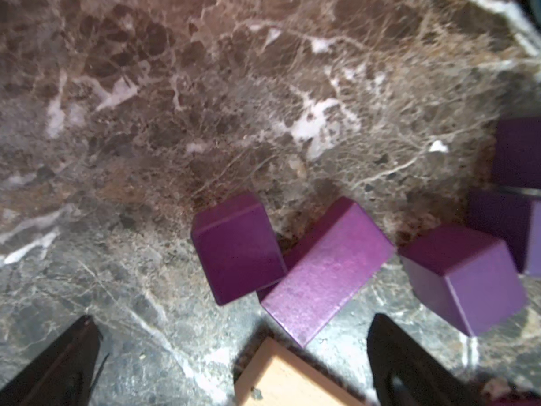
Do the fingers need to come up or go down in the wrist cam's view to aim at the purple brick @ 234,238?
Up.
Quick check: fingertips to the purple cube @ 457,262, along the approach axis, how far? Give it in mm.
About 27 mm.
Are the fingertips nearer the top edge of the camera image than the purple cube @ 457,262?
No.
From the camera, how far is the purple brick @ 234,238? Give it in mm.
About 110 mm.
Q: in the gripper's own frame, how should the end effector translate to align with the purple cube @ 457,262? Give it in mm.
91 mm to the right / 1 mm up.
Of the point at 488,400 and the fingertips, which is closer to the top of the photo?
The fingertips.
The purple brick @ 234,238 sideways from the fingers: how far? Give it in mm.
1 mm to the right.
